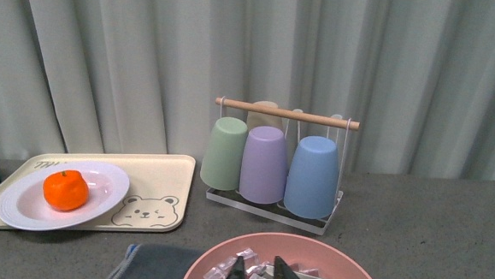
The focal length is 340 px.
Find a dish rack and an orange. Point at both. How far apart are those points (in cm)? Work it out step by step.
Dish rack: at (276, 211), depth ~ 59.4 cm
Orange: at (65, 187), depth ~ 58.8 cm
Difference in the image plane ~ 36.9 cm
Depth difference = 59.4 - 58.8 = 0.6 cm
Straight-line distance = sqrt(difference in the image plane**2 + depth difference**2) = sqrt(36.9**2 + 0.6**2) = 36.9 cm
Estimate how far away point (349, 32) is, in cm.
62.0
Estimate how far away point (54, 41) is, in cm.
63.6
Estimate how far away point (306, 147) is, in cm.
48.0
